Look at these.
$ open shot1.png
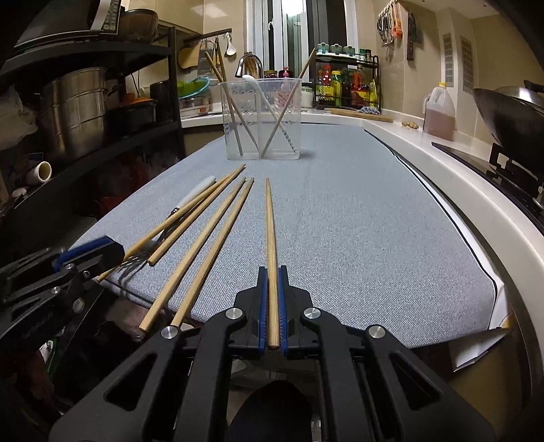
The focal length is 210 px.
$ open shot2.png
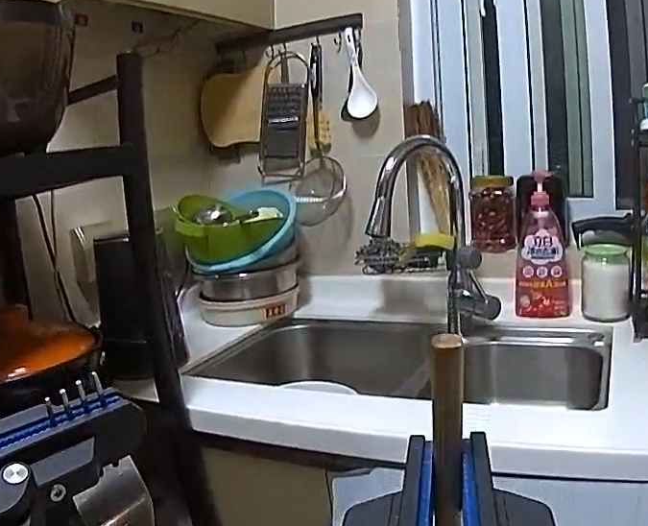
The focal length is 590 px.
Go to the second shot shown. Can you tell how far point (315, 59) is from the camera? 1.280 m
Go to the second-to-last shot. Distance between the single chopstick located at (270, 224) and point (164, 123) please 0.902 m
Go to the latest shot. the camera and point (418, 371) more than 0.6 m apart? yes
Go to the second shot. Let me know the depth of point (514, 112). 1.210 m
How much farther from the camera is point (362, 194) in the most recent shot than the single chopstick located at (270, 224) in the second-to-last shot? 1.084 m
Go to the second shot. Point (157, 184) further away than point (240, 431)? yes
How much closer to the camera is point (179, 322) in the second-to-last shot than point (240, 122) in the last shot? 1.262 m
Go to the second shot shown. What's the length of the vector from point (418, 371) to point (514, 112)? 0.622 m
